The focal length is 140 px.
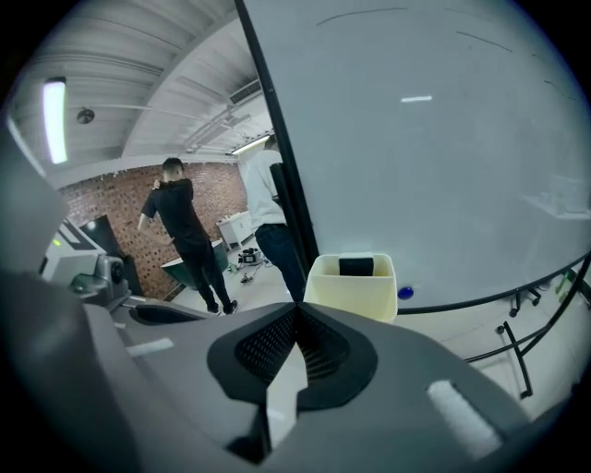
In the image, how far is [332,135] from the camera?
15.7 cm

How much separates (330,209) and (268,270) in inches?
81.03

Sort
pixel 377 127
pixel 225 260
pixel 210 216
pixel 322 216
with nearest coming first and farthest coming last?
pixel 377 127 < pixel 322 216 < pixel 225 260 < pixel 210 216

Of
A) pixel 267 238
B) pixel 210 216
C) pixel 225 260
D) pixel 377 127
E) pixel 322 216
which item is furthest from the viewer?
pixel 210 216

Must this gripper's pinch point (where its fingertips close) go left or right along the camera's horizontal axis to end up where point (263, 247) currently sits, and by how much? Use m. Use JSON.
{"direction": "left", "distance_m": 0.193}

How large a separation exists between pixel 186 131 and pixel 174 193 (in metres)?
2.294

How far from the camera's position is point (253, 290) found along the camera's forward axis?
1.757 metres

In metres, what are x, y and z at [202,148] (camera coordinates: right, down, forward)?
(-2.339, -2.145, 2.778)

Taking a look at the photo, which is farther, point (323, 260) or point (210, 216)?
point (210, 216)

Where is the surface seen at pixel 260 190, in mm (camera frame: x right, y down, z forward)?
(-200, -245, 760)

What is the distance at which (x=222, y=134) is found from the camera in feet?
8.332

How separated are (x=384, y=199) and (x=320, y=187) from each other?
0.300 ft

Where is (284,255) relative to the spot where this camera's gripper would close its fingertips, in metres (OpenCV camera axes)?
(-0.061, 0.077, 0.721)

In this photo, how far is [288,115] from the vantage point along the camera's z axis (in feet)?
0.529

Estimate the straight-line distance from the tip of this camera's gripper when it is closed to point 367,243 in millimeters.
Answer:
161

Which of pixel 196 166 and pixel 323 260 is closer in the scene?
pixel 323 260

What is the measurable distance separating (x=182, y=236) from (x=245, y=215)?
255.5cm

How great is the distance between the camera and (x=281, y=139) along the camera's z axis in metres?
0.180

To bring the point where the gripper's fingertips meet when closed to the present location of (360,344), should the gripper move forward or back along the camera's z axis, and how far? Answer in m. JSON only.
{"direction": "back", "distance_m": 0.055}

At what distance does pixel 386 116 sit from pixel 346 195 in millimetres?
117

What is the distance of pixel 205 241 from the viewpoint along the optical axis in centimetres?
121.0

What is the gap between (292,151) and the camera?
0.608 feet

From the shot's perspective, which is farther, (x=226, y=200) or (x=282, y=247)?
(x=226, y=200)

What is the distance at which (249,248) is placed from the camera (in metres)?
2.537

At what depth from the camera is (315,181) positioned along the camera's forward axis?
194 millimetres

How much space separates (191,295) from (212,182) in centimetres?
273.2

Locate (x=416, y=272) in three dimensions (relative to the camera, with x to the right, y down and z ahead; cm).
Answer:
(21.0, 6.7, 19.5)
